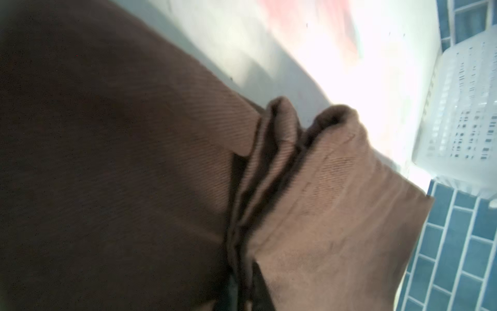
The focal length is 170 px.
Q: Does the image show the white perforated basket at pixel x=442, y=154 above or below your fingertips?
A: above
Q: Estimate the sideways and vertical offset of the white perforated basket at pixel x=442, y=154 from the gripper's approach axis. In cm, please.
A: 34.4 to the right, 2.5 down
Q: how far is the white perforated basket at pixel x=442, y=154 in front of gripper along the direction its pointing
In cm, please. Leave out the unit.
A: 20.9
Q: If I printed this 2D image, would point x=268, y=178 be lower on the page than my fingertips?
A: no
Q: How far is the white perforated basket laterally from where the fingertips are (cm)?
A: 34.4 to the right
